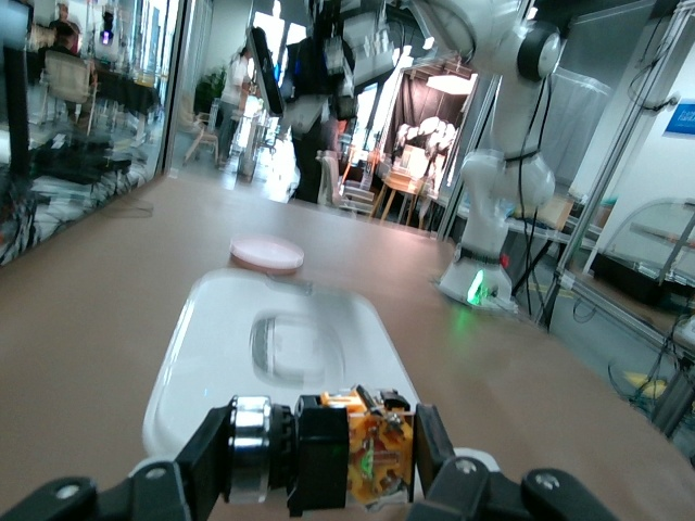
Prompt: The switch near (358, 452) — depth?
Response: 14.5 centimeters

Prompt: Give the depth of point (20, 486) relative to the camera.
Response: 38.5 centimeters

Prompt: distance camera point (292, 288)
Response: 57.8 centimeters

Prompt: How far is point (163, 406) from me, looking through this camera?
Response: 31.5 centimeters

